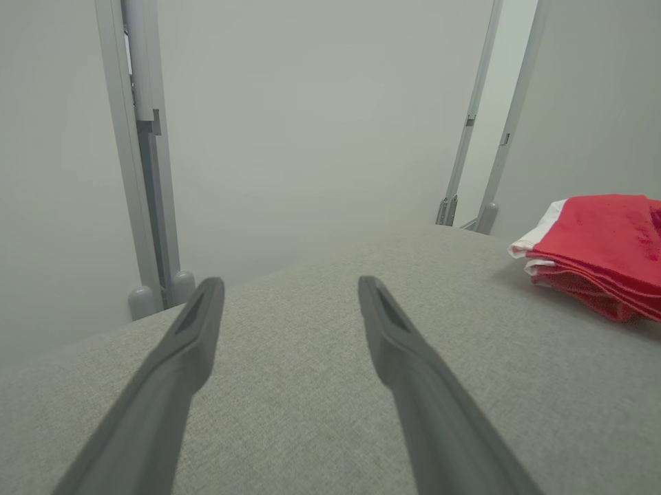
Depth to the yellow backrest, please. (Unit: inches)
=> I don't see any yellow backrest in this image.
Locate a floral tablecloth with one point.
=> I don't see the floral tablecloth anywhere in the frame.
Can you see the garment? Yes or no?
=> Yes.
